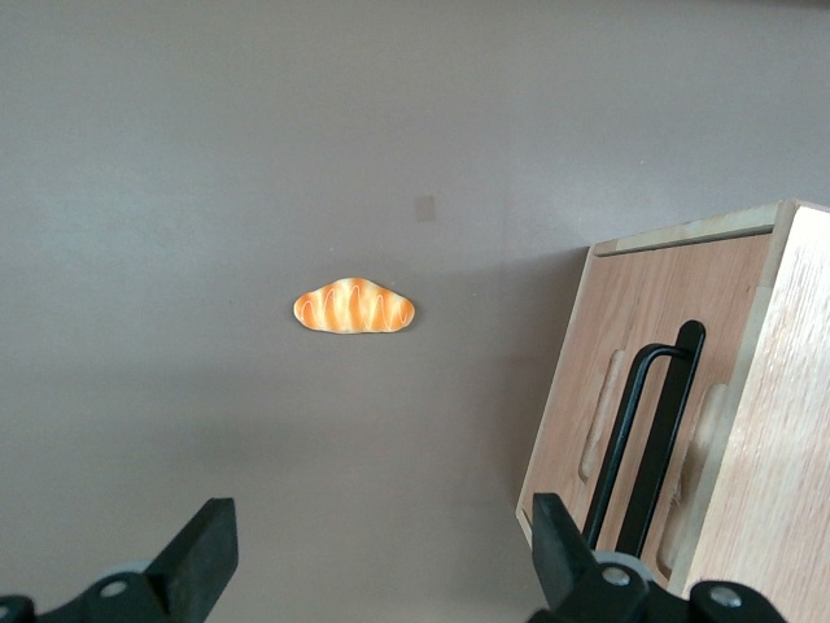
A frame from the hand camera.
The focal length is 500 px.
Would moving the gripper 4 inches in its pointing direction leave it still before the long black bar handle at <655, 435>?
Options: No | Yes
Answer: Yes
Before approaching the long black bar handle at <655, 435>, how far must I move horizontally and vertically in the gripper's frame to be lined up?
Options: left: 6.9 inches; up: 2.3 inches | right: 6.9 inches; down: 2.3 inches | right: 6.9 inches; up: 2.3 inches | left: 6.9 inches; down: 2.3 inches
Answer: right: 6.9 inches; down: 2.3 inches
